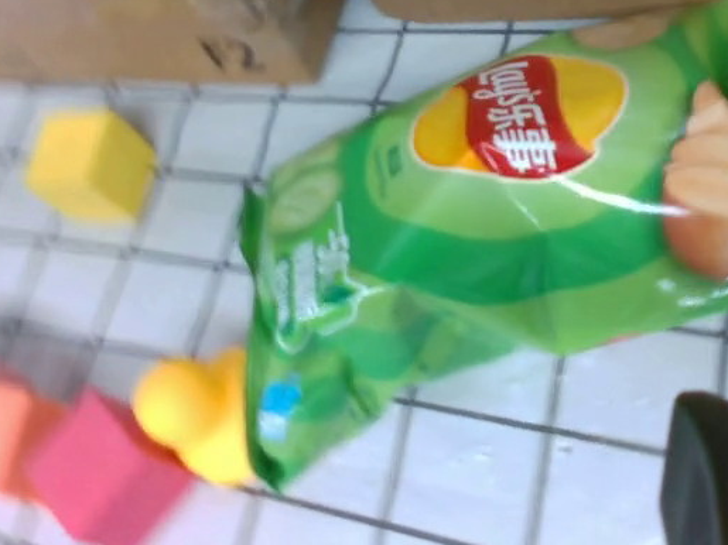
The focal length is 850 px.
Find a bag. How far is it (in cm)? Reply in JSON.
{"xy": [571, 198], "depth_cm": 22.2}
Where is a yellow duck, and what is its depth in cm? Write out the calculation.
Position in the image: (188, 403)
Endpoints: (187, 359), (196, 474)
Size in the image = √((196 - 187)² + (474 - 359)²) = 115 px
Real size ≈ 3.9 cm
Depth = focal length × real size / size in the image = 850 × 3.9 / 115 = 28.8 cm
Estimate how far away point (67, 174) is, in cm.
36.0
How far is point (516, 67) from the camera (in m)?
0.262
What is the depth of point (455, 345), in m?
0.256
